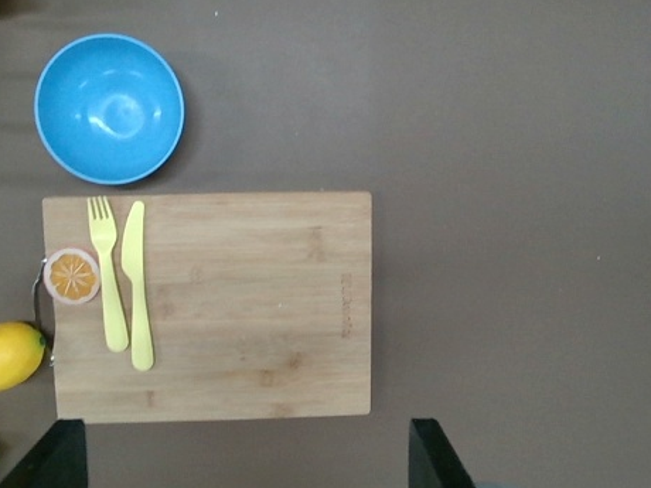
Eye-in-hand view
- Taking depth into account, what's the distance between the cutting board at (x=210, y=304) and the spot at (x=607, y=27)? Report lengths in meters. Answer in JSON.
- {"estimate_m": 0.50}
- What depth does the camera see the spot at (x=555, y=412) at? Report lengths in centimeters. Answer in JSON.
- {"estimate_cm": 64}
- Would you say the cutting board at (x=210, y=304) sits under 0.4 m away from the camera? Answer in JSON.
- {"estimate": false}
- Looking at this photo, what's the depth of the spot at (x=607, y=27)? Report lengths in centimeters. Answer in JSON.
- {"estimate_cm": 58}
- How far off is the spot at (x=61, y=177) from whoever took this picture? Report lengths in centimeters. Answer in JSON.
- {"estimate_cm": 53}
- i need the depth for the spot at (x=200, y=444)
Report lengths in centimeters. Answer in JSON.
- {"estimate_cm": 59}
